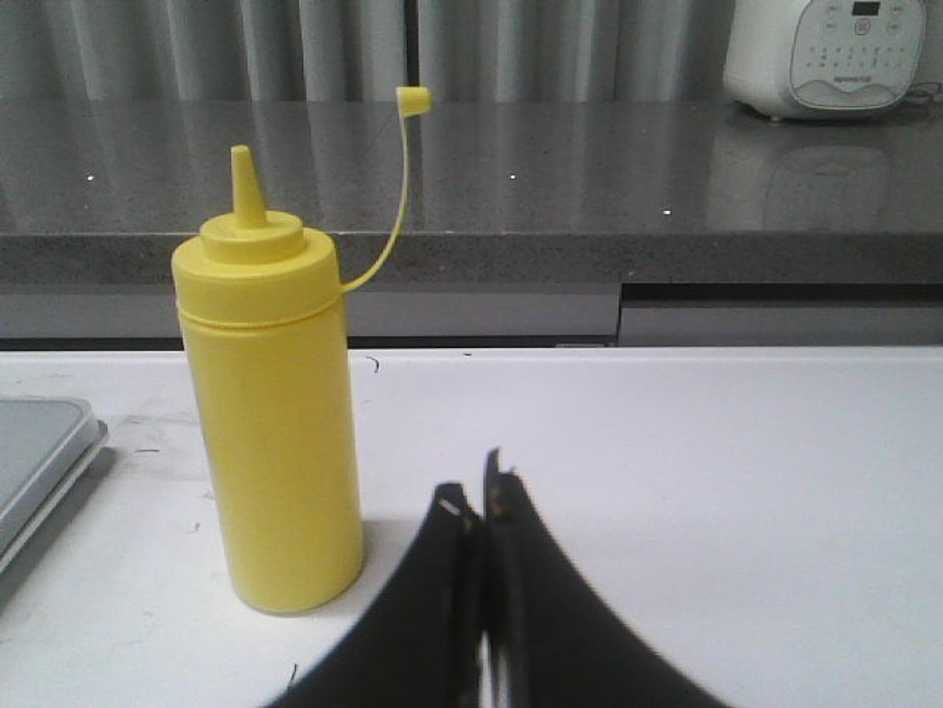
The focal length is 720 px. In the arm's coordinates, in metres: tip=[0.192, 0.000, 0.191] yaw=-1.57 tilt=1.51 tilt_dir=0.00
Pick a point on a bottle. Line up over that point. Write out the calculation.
Bottle: pixel (257, 280)
Spot straight below the gripper: below the picture
Offset right in the picture: about -0.080 m
Offset up in the picture: about 0.154 m
Picture right, in the arm's axes = (cos(yaw), sin(yaw)) = (cos(-1.57), sin(-1.57)) = (0.001, -1.000)
Picture up, in the arm's axes = (-sin(yaw), cos(yaw)) = (1.000, 0.001)
Move = offset right * picture right + offset up * picture up = -0.080 * (0.001, -1.000) + 0.154 * (1.000, 0.001) = (0.154, 0.080) m
Goal = tip + move = (0.192, 0.000) + (0.154, 0.080) = (0.346, 0.080) m
Length of the move = sqrt(0.154^2 + 0.080^2) = 0.174 m
Lined up before the move (within 0.02 m)? 0.174 >= 0.02, so no
